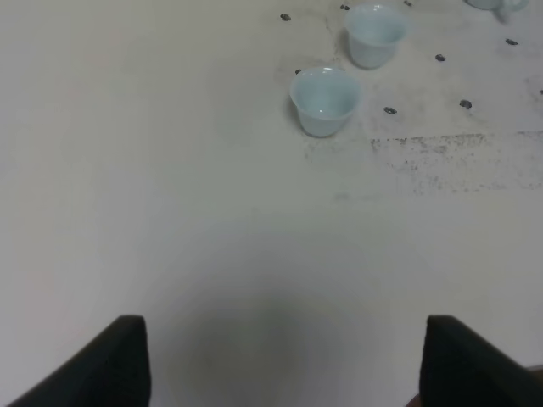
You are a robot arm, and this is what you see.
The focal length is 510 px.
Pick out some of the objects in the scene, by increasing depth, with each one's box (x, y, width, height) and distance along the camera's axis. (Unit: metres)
1. white porcelain cup: [290, 67, 71, 70], 0.424 m
2. white porcelain cup: [344, 4, 62, 65], 0.467 m

